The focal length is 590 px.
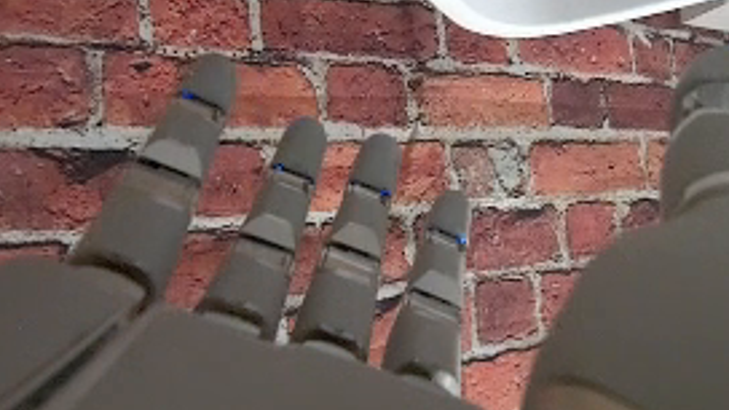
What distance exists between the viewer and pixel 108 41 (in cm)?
50.4

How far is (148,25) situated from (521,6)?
1.081 ft

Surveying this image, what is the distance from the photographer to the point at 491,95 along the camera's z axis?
2.102 feet

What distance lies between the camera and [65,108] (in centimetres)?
48.9

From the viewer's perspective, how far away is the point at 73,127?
490mm

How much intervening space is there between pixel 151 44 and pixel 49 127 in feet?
0.332

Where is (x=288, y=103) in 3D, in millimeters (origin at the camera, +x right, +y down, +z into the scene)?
(-68, -87, 556)

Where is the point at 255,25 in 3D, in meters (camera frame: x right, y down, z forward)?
(-0.097, -0.152, 0.554)

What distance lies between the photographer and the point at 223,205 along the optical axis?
52.6cm

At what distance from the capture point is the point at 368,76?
0.588m

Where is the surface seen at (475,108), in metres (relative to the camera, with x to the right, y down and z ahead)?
(0.121, -0.095, 0.628)

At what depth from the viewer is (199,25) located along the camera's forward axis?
535mm

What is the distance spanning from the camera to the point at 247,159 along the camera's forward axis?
53.9 centimetres

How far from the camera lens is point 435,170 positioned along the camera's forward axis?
23.64 inches
